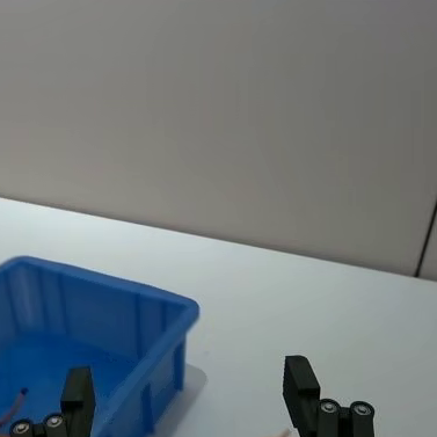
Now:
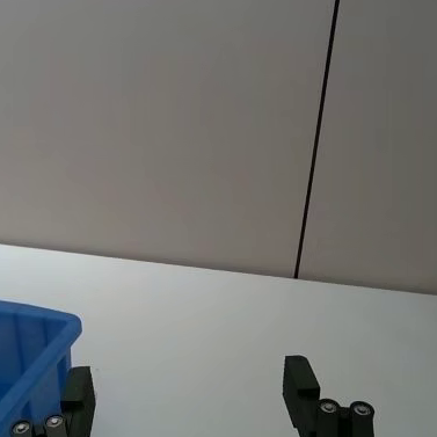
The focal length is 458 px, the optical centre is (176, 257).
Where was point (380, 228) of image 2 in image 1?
out of view
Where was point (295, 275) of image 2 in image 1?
[415, 273]
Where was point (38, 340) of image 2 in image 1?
[157, 320]
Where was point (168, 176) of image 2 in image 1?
[288, 162]
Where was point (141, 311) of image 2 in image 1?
[251, 298]
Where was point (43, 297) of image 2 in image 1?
[156, 275]
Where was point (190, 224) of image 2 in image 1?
[307, 212]
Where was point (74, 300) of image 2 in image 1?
[185, 281]
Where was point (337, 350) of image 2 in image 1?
out of view
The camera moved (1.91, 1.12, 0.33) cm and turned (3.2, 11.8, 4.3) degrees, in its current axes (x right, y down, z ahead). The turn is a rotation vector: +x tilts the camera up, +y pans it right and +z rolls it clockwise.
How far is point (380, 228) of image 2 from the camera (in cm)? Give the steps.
Match in image 1: out of view, so can't triangulate
Estimated depth ~ 49.7 cm
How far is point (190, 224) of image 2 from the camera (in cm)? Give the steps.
Match in image 1: (307, 212)
Lens distortion: small
Corrected for the turn = (307, 212) rotated by (-3.2, -11.8, -4.3) degrees = (206, 233)
Shift in x = 206 - 190 = 16 px
Pixels from centre = 206 - 176 = 30 px
Depth = (focal length * move right - pixels from centre * move ahead) / shift = (458 * 1.91 - 30 * 0.33) / 16 = (874.78 - 9.9) / 16 = 864.88 / 16 = 54.1 cm
